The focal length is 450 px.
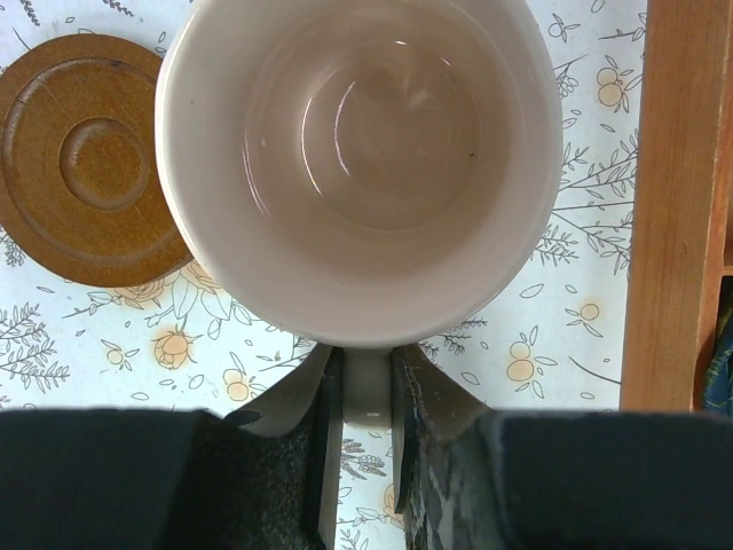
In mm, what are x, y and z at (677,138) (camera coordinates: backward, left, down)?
(-171, -119, -55)

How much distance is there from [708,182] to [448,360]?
125 mm

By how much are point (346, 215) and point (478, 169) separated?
42 millimetres

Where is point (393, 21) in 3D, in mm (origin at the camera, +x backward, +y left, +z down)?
(-118, -6, -69)

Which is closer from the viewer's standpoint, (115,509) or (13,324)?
(115,509)

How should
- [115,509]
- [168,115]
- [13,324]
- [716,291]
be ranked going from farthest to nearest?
1. [13,324]
2. [716,291]
3. [168,115]
4. [115,509]

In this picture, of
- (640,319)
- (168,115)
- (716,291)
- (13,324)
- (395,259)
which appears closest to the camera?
(168,115)

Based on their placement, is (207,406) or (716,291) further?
(207,406)

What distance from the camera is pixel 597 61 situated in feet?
0.633

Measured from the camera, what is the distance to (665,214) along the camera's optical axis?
179mm

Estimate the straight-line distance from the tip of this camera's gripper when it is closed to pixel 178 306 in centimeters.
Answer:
11.4

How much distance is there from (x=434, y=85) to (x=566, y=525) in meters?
0.126

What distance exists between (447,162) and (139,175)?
0.143 metres

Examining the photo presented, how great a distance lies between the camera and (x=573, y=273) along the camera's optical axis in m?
0.207

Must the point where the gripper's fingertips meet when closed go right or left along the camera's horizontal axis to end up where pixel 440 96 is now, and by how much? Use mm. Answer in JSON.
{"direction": "right", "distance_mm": 21}

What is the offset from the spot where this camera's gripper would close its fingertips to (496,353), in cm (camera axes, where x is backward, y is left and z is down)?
(-6.5, -6.1, 1.7)

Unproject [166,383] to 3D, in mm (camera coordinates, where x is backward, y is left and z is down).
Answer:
(-223, 102, 51)

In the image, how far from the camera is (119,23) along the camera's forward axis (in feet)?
0.645

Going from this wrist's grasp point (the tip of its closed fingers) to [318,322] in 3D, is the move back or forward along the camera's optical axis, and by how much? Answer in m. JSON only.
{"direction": "back", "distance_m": 0.043}

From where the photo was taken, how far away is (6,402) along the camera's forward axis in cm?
22.7

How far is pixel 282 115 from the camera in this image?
4.98 inches

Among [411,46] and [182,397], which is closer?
[411,46]

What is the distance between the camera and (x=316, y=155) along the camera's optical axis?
13.7 cm

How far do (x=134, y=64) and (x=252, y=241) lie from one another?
5.15 inches

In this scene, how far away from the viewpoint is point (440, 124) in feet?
0.441

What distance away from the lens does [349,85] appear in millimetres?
133

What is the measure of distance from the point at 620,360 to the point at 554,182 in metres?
0.153
